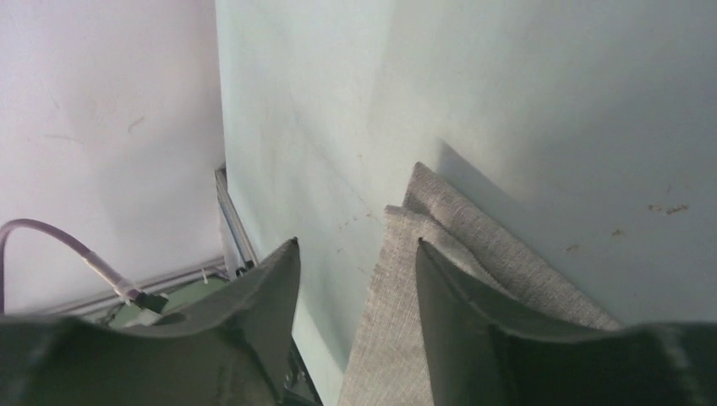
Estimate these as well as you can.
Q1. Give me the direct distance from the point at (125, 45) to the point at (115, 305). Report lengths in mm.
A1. around 561 millimetres

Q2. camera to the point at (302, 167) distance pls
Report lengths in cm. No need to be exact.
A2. around 31 centimetres

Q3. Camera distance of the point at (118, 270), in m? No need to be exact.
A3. around 0.75 metres

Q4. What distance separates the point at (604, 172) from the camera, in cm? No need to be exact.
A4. around 11 centimetres

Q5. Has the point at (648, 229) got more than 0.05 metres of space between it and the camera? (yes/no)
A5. yes

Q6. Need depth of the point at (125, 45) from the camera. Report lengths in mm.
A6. around 486 millimetres

